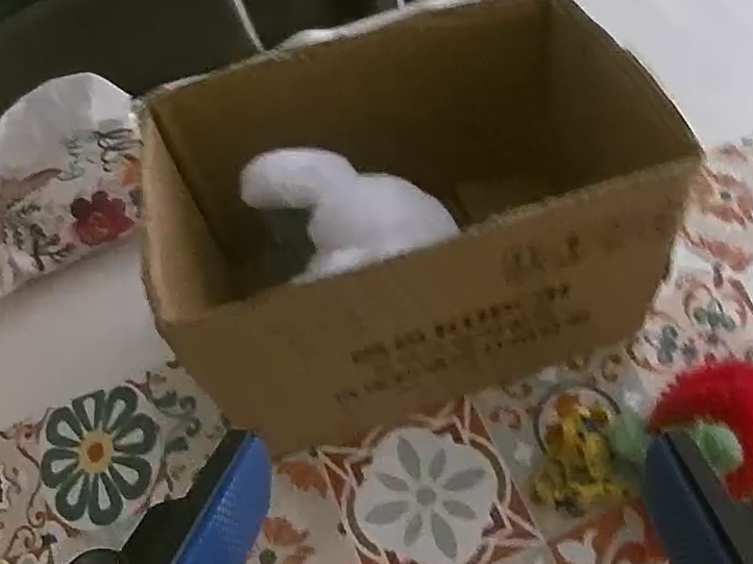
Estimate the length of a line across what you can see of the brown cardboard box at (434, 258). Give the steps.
Real size: about 19.9 cm
Endpoints: (357, 32), (479, 387)
Size in the image = sqrt((479 - 357)^2 + (387 - 32)^2) = 375 px
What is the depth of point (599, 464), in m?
0.31
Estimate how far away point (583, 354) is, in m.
0.37
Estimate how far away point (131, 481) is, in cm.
33.6
